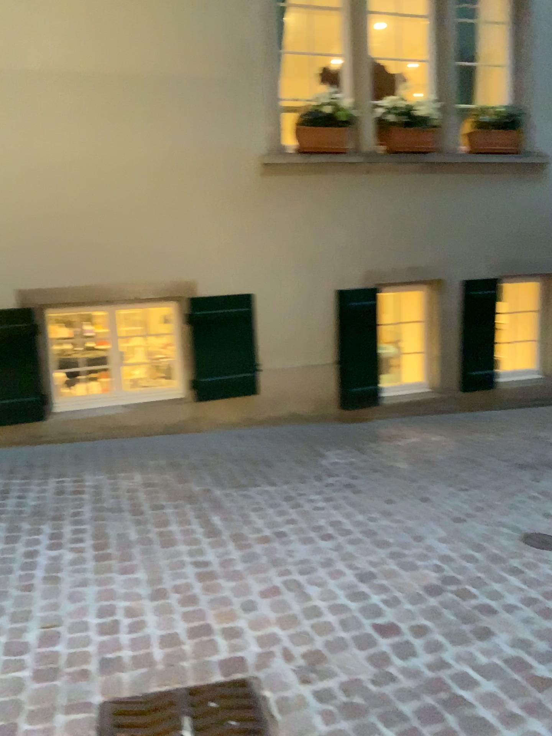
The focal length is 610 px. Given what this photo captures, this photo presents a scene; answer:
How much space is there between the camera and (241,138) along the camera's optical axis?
4742 millimetres

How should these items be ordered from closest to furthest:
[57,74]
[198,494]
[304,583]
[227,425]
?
1. [304,583]
2. [198,494]
3. [57,74]
4. [227,425]

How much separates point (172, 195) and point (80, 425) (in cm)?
188

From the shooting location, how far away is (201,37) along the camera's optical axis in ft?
14.9

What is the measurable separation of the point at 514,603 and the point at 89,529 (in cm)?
200

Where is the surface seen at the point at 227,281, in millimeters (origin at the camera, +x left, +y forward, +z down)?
(381, 4914, -626)

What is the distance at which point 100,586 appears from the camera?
2.56 metres

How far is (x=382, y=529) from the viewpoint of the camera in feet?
10.2

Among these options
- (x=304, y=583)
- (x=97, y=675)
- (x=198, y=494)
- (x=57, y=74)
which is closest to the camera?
(x=97, y=675)

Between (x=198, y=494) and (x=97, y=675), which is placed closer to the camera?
(x=97, y=675)

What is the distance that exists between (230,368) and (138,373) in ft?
2.47

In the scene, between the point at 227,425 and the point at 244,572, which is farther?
the point at 227,425

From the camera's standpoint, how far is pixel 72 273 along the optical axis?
4.52m

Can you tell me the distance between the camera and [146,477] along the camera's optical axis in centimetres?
382

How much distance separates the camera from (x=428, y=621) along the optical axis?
7.62 feet

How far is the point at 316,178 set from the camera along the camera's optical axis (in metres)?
4.99

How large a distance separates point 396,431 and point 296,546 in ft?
7.30

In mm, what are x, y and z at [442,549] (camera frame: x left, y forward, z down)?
(-792, 2896, 893)

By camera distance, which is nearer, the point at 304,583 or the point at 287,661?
the point at 287,661

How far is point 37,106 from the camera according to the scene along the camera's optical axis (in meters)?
4.26

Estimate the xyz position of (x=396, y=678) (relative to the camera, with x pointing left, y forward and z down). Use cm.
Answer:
(-40, 201, 104)

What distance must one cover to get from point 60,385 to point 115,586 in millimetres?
2577

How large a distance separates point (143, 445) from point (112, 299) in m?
1.12
